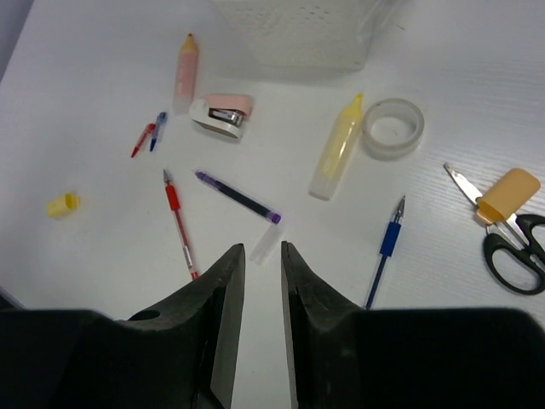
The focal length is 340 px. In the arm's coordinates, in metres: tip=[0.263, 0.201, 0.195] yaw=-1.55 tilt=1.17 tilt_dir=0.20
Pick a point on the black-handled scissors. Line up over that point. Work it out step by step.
Black-handled scissors: at (521, 225)
Going straight down, the gripper lands at: (344, 273)
Gap right in the picture ~ 0.137 m
Gap up in the picture ~ 0.029 m
Picture right, in the arm's axes = (cos(yaw), sin(yaw)) = (cos(-1.55), sin(-1.55)) = (0.021, -1.000)
Picture up, in the arm's axes = (-sin(yaw), cos(yaw)) = (1.000, 0.021)
Move = gap right * picture right + gap up * picture up = 0.137 * (0.021, -1.000) + 0.029 * (1.000, 0.021) = (0.032, -0.136) m
New position = tip + move = (0.263, 0.201) + (0.032, -0.136) = (0.295, 0.065) m
Length of the move = sqrt(0.032**2 + (-0.136)**2) = 0.140 m
Lined up to begin with (within 0.02 m)? 0.140 >= 0.02, so no
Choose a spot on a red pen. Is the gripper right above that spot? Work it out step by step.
Red pen: at (169, 187)
Going straight down, the gripper lands at: (344, 273)
Gap right in the picture ~ -0.191 m
Gap up in the picture ~ 0.102 m
Picture right, in the arm's axes = (cos(yaw), sin(yaw)) = (cos(-1.55), sin(-1.55)) = (0.021, -1.000)
Picture up, in the arm's axes = (-sin(yaw), cos(yaw)) = (1.000, 0.021)
Move = gap right * picture right + gap up * picture up = -0.191 * (0.021, -1.000) + 0.102 * (1.000, 0.021) = (0.098, 0.193) m
New position = tip + move = (0.263, 0.201) + (0.098, 0.193) = (0.361, 0.394) m
Length of the move = sqrt(0.098**2 + 0.193**2) = 0.216 m
Lined up (within 0.02 m)? 0.216 >= 0.02, so no
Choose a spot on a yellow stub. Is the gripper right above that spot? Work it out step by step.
Yellow stub: at (517, 187)
Going straight down, the gripper lands at: (344, 273)
Gap right in the picture ~ 0.136 m
Gap up in the picture ~ 0.056 m
Picture right, in the arm's axes = (cos(yaw), sin(yaw)) = (cos(-1.55), sin(-1.55)) = (0.021, -1.000)
Picture up, in the arm's axes = (-sin(yaw), cos(yaw)) = (1.000, 0.021)
Move = gap right * picture right + gap up * picture up = 0.136 * (0.021, -1.000) + 0.056 * (1.000, 0.021) = (0.059, -0.135) m
New position = tip + move = (0.263, 0.201) + (0.059, -0.135) = (0.322, 0.066) m
Length of the move = sqrt(0.059**2 + (-0.135)**2) = 0.147 m
Lined up (within 0.02 m)? 0.147 >= 0.02, so no
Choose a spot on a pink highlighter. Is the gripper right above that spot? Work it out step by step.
Pink highlighter: at (188, 59)
Going straight down, the gripper lands at: (344, 273)
Gap right in the picture ~ -0.165 m
Gap up in the picture ~ 0.257 m
Picture right, in the arm's axes = (cos(yaw), sin(yaw)) = (cos(-1.55), sin(-1.55)) = (0.021, -1.000)
Picture up, in the arm's axes = (-sin(yaw), cos(yaw)) = (1.000, 0.021)
Move = gap right * picture right + gap up * picture up = -0.165 * (0.021, -1.000) + 0.257 * (1.000, 0.021) = (0.254, 0.170) m
New position = tip + move = (0.263, 0.201) + (0.254, 0.170) = (0.517, 0.371) m
Length of the move = sqrt(0.254**2 + 0.170**2) = 0.306 m
Lined up (within 0.02 m)? 0.306 >= 0.02, so no
